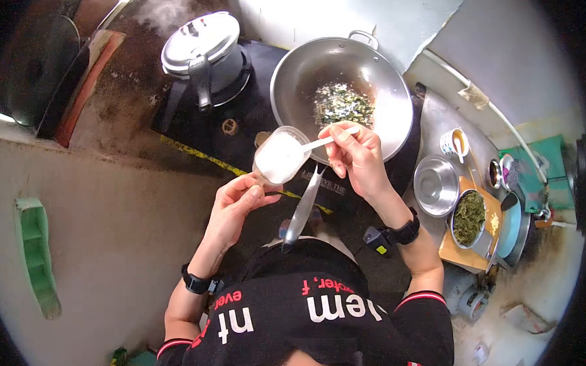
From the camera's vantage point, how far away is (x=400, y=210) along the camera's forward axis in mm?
269

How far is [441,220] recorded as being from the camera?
0.51 meters

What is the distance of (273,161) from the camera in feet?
1.05

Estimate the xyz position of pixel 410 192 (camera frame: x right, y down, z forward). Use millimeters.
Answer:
(352, 26, 530)

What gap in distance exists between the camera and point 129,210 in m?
0.58

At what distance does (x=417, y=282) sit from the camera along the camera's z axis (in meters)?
0.27

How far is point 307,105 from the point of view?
50.4 cm

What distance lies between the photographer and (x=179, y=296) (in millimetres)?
270

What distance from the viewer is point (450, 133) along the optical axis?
46.7 cm

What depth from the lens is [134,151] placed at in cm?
54.5

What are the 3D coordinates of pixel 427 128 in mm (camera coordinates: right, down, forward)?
(431, -173, 526)

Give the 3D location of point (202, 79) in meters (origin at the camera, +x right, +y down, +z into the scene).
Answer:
(-0.188, -0.222, 0.358)
